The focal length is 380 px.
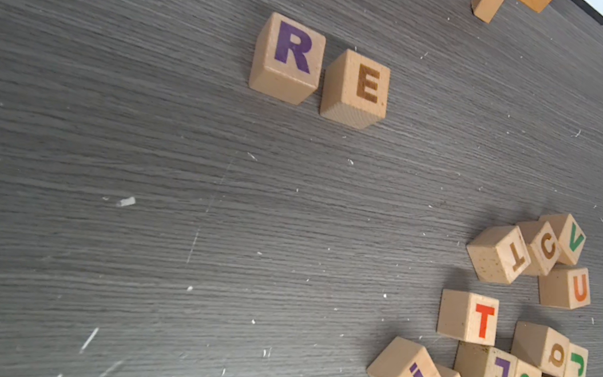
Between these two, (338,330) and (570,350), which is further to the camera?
(570,350)

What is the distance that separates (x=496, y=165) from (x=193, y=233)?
0.236 metres

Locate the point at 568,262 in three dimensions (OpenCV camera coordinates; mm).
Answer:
(219, 57, 279)

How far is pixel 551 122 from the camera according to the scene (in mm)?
336

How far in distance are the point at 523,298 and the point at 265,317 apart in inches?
8.73

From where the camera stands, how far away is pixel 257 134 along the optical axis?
223mm

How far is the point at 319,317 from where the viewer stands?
0.223 metres

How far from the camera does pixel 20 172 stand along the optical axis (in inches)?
7.19

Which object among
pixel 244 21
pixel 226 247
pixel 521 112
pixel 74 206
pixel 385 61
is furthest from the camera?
pixel 521 112

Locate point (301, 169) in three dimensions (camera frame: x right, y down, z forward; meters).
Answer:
(0.002, -0.010, 0.231)

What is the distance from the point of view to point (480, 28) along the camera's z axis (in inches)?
12.12

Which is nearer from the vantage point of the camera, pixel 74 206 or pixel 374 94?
pixel 74 206

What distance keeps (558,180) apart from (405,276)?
0.660 ft

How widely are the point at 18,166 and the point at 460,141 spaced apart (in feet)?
0.851

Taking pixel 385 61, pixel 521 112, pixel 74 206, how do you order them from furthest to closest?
pixel 521 112 > pixel 385 61 > pixel 74 206

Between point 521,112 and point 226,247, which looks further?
point 521,112

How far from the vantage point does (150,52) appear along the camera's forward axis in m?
0.208

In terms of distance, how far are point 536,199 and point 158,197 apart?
0.978ft

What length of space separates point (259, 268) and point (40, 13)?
5.61 inches

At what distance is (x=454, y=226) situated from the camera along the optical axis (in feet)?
0.888

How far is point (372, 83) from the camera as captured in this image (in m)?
0.222

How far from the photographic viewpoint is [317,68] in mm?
209

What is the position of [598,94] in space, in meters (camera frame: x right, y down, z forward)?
(0.324, -0.097, 0.375)
